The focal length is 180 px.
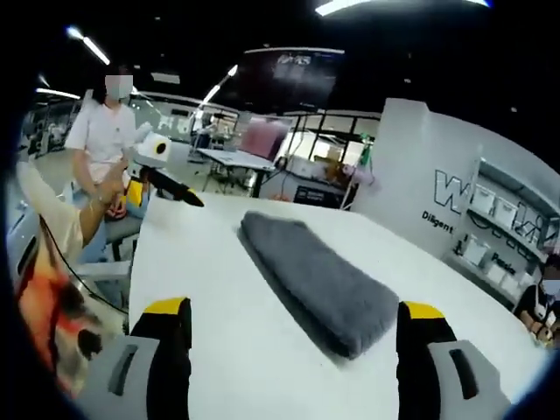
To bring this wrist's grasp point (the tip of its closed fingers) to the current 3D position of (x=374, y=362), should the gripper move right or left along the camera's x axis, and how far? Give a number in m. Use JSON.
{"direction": "right", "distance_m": 0.101}

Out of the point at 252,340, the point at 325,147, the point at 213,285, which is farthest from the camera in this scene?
the point at 325,147

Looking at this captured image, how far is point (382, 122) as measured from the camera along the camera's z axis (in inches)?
94.31

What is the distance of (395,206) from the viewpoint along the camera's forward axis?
2400 millimetres

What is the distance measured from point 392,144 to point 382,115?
54.0 cm

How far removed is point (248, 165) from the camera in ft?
2.293

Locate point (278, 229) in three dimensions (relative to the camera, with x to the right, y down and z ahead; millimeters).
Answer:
(-25, 24, 406)

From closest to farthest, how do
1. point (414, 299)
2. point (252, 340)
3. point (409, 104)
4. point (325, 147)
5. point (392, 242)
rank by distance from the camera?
point (252, 340) → point (414, 299) → point (392, 242) → point (409, 104) → point (325, 147)

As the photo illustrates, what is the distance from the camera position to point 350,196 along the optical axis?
2774 millimetres

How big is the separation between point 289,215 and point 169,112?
6307mm

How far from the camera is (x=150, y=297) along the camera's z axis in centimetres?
16.5

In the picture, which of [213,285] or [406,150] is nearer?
[213,285]

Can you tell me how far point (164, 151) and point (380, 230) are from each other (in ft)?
3.224

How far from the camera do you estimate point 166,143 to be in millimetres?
296

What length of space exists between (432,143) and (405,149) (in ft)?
1.514

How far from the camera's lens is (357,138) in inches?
140.00

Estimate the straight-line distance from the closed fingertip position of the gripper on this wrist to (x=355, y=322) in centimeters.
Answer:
12.4

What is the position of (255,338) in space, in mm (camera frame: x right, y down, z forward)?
(-40, 137, 178)

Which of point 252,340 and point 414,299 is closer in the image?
point 252,340

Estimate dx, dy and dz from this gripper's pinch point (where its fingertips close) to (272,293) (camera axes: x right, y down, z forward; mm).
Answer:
(-38, 58, 135)

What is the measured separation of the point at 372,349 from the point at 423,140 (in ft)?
9.459

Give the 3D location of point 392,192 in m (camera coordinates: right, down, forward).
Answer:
(1.504, -0.391, 2.414)

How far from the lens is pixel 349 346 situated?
0.533 feet

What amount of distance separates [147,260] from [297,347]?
0.248 meters

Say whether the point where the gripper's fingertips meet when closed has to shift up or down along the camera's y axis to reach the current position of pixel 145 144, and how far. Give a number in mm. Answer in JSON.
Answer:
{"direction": "up", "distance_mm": 199}

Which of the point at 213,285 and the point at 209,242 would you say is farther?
the point at 209,242

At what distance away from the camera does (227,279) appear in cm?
25.9
